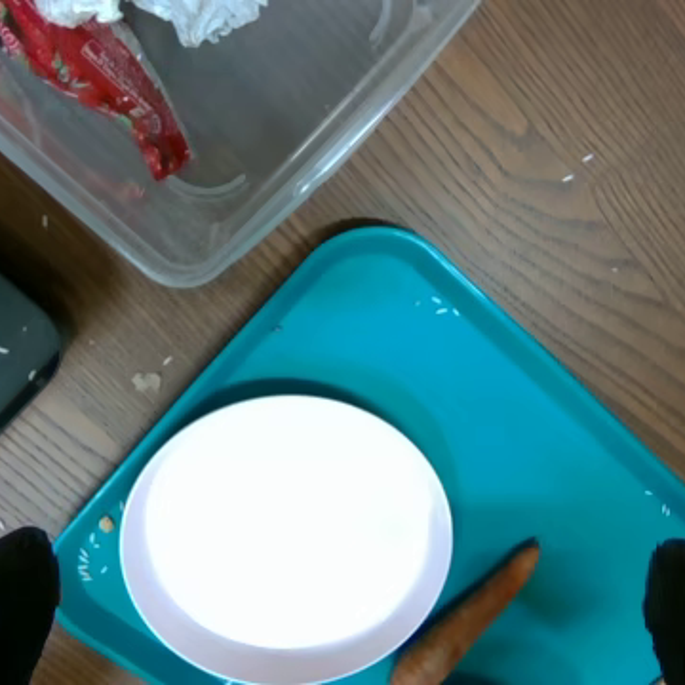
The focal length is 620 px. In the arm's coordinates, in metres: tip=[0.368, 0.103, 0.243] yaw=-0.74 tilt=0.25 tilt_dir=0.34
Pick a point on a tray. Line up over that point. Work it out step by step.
Tray: pixel (379, 333)
Spot straight below the gripper: (298, 299)
Error right in the image ~ 0.044 m
Error up in the image ~ -0.019 m
Image right, in the arm's axes = (cos(yaw), sin(yaw)) = (cos(-0.74), sin(-0.74)) = (0.738, -0.674)
Image up, in the arm's axes = (-sin(yaw), cos(yaw)) = (0.674, 0.738)
Move = error right * image right + error up * image up = 0.044 * (0.738, -0.674) + (-0.019) * (0.674, 0.738) = (0.020, -0.044) m
Target = tip + move = (0.368, 0.103) + (0.020, -0.044) = (0.388, 0.059) m
Distance to move = sqrt(0.020**2 + (-0.044)**2) = 0.048 m
Lined up before moving (within 0.02 m)? 0.048 >= 0.02, so no
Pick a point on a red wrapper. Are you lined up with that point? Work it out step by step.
Red wrapper: pixel (82, 58)
Spot straight below the gripper: (298, 299)
Error right in the image ~ -0.093 m
Error up in the image ~ 0.112 m
Image right, in the arm's axes = (cos(yaw), sin(yaw)) = (cos(-0.74), sin(-0.74)) = (0.738, -0.674)
Image up, in the arm's axes = (-sin(yaw), cos(yaw)) = (0.674, 0.738)
Move = error right * image right + error up * image up = -0.093 * (0.738, -0.674) + 0.112 * (0.674, 0.738) = (0.007, 0.145) m
Target = tip + move = (0.368, 0.103) + (0.007, 0.145) = (0.375, 0.248) m
Distance to move = sqrt(0.007**2 + 0.145**2) = 0.145 m
Lined up (within 0.02 m)? 0.145 >= 0.02, so no
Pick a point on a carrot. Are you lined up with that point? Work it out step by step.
Carrot: pixel (476, 615)
Spot straight below the gripper: (298, 299)
Error right in the image ~ 0.106 m
Error up in the image ~ -0.193 m
Image right, in the arm's axes = (cos(yaw), sin(yaw)) = (cos(-0.74), sin(-0.74)) = (0.738, -0.674)
Image up, in the arm's axes = (-sin(yaw), cos(yaw)) = (0.674, 0.738)
Move = error right * image right + error up * image up = 0.106 * (0.738, -0.674) + (-0.193) * (0.674, 0.738) = (-0.052, -0.214) m
Target = tip + move = (0.368, 0.103) + (-0.052, -0.214) = (0.316, -0.111) m
Distance to move = sqrt((-0.052)**2 + (-0.214)**2) = 0.220 m
Lined up (within 0.02 m)? 0.220 >= 0.02, so no
